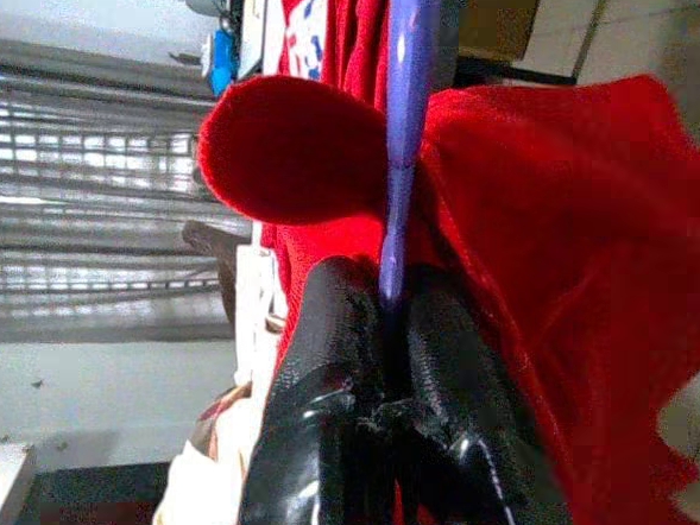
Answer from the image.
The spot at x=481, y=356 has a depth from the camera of 2.6 in.
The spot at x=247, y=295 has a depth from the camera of 26.9 in.
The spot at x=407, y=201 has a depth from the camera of 2.9 in.
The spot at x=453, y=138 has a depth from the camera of 4.1 in.
